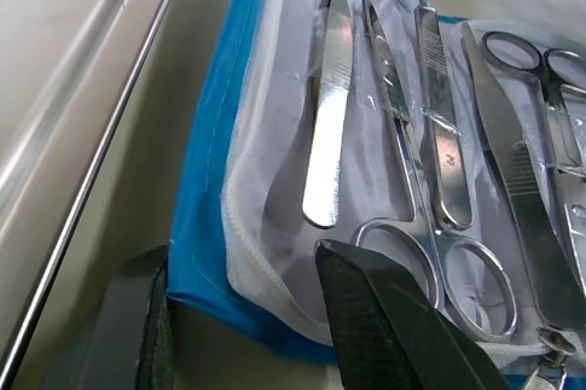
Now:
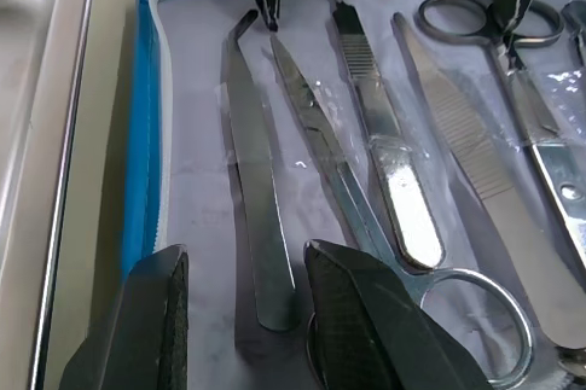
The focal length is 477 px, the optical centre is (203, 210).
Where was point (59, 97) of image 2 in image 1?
[151, 3]
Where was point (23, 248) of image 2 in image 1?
[94, 98]
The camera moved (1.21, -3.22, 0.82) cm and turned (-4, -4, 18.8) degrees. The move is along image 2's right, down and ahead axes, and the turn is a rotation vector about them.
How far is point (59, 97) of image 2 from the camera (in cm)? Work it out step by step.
In image 1: (151, 3)
Lens distortion: small
With the camera's turn undone = (151, 3) rotated by (4, 4, -18.8) degrees = (112, -12)
Parallax in y = -12 − 97 = -109 px
Pixels from centre = -12 − 210 = -222 px
Depth = (focal length × move down − pixels from centre × move ahead) / parallax = (477 × (-3.22) − (-222) × 0.82) / (-109) = (-1535.94 − (-182.04)) / (-109) = -1353.9 / (-109) = 12.4 cm
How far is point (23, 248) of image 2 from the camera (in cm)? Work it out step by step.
In image 1: (94, 98)
Lens distortion: small
With the camera's turn undone = (94, 98) rotated by (4, 4, -18.8) degrees = (91, 101)
Parallax in y = 101 − 248 = -147 px
Pixels from centre = 101 − 210 = -109 px
Depth = (focal length × move down − pixels from centre × move ahead) / parallax = (477 × (-3.22) − (-109) × 0.82) / (-147) = (-1535.94 − (-89.38)) / (-147) = -1446.56 / (-147) = 9.8 cm
